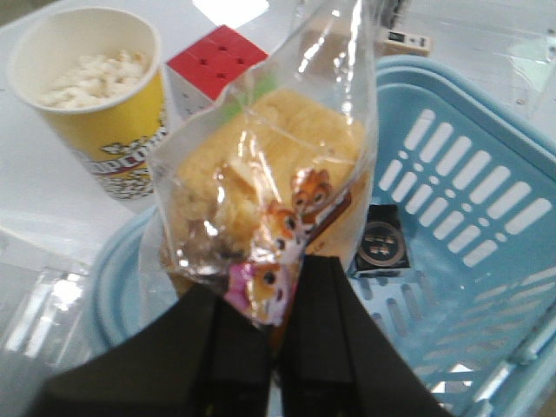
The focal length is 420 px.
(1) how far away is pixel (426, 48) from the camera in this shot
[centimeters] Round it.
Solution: I'd say 49 cm.
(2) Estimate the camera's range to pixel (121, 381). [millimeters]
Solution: It's roughly 64 mm from the lens.
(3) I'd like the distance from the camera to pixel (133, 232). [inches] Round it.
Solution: About 11 in from the camera.
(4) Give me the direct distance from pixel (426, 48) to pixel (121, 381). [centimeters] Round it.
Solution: It's about 51 cm.
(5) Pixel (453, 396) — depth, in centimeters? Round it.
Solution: It's about 26 cm away.
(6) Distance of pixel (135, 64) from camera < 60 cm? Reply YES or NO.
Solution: YES
